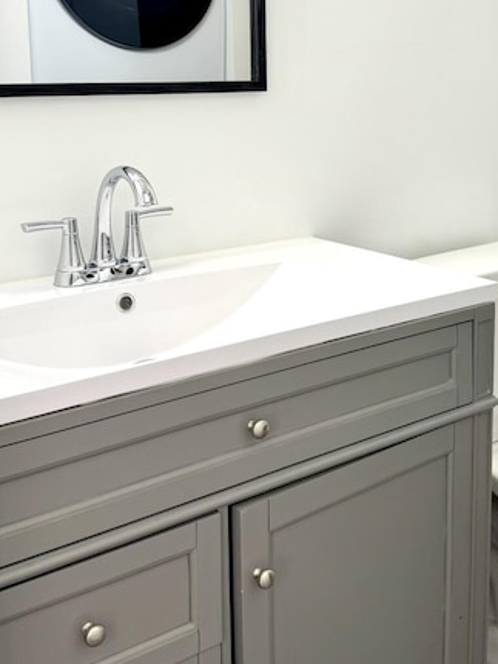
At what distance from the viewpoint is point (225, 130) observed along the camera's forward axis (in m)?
1.69

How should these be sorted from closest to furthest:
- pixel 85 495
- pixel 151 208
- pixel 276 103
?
1. pixel 85 495
2. pixel 151 208
3. pixel 276 103

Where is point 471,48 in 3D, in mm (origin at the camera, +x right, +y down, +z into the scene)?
(493, -631, 2007)

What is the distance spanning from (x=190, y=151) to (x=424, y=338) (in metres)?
0.55

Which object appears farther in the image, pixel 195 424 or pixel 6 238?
pixel 6 238

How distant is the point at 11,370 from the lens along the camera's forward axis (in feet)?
4.33

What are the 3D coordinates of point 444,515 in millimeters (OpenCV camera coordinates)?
(314, 291, 1513)

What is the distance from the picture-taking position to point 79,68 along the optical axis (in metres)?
1.49

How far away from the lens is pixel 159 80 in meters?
1.57

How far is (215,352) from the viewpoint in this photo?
116 cm

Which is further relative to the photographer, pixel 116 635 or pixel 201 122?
pixel 201 122

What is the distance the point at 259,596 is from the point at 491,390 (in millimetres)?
516

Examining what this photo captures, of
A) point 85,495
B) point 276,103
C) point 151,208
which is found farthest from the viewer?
point 276,103

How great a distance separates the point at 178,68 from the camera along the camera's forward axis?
1.59m

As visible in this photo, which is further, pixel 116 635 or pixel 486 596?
pixel 486 596

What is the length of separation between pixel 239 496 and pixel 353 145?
887 millimetres

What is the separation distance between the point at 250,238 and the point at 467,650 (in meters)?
0.81

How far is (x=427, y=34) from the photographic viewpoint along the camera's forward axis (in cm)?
192

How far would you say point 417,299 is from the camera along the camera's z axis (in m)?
1.37

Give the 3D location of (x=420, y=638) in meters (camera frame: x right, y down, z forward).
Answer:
(0.27, 0.48, 1.53)

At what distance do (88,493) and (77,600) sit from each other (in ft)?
0.41

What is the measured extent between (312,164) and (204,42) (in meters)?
0.33

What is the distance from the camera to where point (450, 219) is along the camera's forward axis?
208 cm
